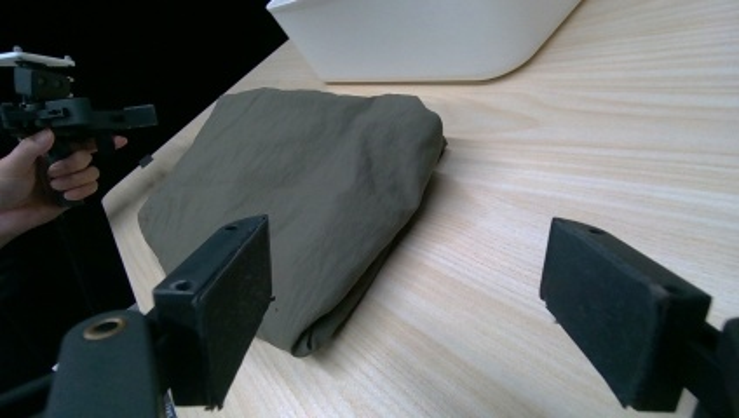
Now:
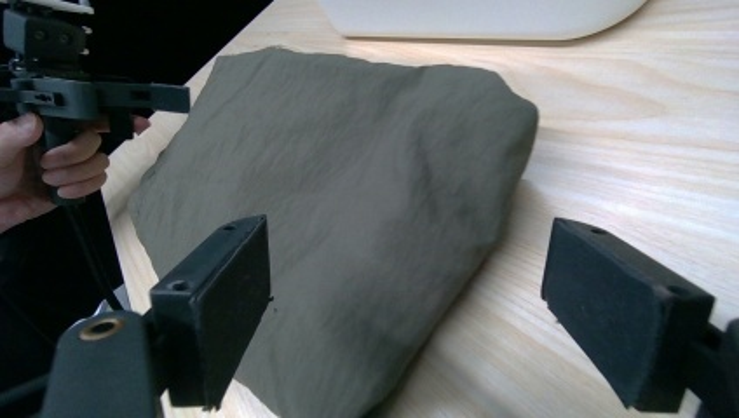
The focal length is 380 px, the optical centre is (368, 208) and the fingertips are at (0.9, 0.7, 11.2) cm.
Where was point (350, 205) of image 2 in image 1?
[316, 191]
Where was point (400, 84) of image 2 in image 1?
[357, 109]
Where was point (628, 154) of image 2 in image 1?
[513, 152]
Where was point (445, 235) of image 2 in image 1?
[379, 202]
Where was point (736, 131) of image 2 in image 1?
[575, 134]
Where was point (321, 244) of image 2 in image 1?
[294, 219]
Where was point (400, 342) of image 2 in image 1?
[347, 276]
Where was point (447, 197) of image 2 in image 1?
[382, 179]
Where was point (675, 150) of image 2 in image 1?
[541, 148]
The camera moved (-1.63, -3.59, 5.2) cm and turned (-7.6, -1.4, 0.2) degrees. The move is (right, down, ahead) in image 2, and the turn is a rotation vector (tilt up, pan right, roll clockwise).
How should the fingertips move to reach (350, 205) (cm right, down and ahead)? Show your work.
Match in image 1: (316, 191)
Lens distortion: small
With the camera's turn undone = (316, 191) rotated by (7.6, 1.4, -0.2) degrees = (325, 140)
Disparity in y = 140 - 205 = -65 px
Pixels from centre = 140 - 208 = -68 px
Depth = (focal length * move down - pixels from centre * move ahead) / disparity = (380 * (-3.59) - (-68) * 5.2) / (-65) = (-1364.2 - (-353.6)) / (-65) = -1010.6 / (-65) = 15.5 cm
Right of the camera = (x - centre x) * depth / focal length = (350 - 368) * 15.5 / 380 = -0.7 cm
Down from the camera = (y - centre y) * depth / focal length = (205 - 208) * 15.5 / 380 = -0.1 cm
From the fingertips = (right, down, depth) - fingertips = (-0.7, -0.1, 15.5) - (0.9, 0.7, 11.2) = (-1.6, -0.8, 4.3) cm
Between the fingers? no
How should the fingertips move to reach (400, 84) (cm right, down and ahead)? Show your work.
Match in image 1: (357, 109)
Lens distortion: small
With the camera's turn undone = (357, 109) rotated by (7.6, 1.4, -0.2) degrees = (366, 53)
Disparity in x = 366 - 400 = -34 px
Pixels from centre = 366 - 368 = -2 px
Depth = (focal length * move right - pixels from centre * move ahead) / disparity = (380 * (-1.63) - (-2) * 5.2) / (-34) = (-619.4 - (-10.4)) / (-34) = -609 / (-34) = 17.9 cm
Right of the camera = (x - centre x) * depth / focal length = (400 - 368) * 17.9 / 380 = 1.5 cm
Down from the camera = (y - centre y) * depth / focal length = (84 - 208) * 17.9 / 380 = -5.8 cm
From the fingertips = (right, down, depth) - fingertips = (1.5, -5.8, 17.9) - (0.9, 0.7, 11.2) = (0.6, -6.5, 6.7) cm
Between the fingers? no
